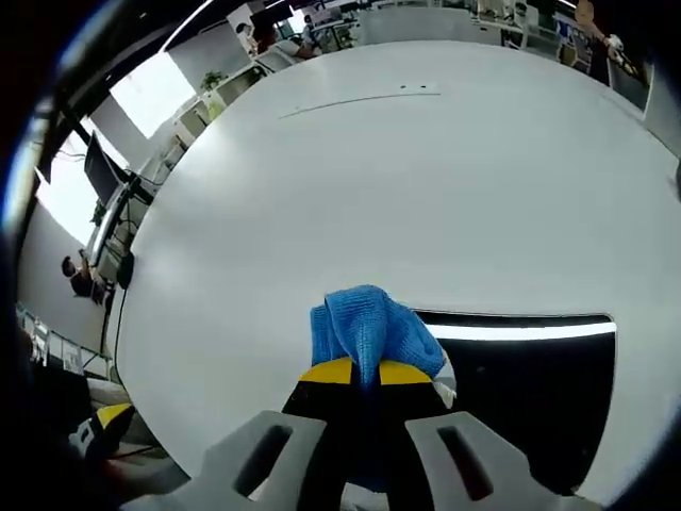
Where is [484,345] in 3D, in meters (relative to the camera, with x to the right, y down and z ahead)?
(0.081, 0.052, 0.112)

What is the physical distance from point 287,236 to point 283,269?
0.034 m

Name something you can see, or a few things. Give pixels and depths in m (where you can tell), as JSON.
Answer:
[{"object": "white round desk", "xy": [404, 192], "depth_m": 0.186}, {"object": "dark mirror", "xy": [532, 394]}]

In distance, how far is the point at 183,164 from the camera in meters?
0.466

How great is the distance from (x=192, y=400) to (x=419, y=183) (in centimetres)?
31.3

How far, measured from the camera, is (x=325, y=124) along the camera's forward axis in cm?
28.5

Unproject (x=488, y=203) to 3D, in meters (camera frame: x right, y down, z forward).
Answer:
(0.114, -0.046, 0.157)

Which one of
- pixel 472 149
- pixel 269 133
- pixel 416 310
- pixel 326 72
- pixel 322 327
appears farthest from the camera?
pixel 326 72

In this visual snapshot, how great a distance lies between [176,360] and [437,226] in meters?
0.305

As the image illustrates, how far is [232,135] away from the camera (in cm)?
40.2

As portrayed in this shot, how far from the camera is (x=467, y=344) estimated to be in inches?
4.56

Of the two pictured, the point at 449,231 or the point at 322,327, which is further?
the point at 449,231

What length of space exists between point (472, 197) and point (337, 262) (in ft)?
0.412

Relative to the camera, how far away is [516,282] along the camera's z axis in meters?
0.125

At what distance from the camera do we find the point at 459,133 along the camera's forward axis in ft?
0.669

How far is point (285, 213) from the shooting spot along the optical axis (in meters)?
0.216

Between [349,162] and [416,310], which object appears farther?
[349,162]

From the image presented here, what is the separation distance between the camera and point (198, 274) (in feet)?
0.728
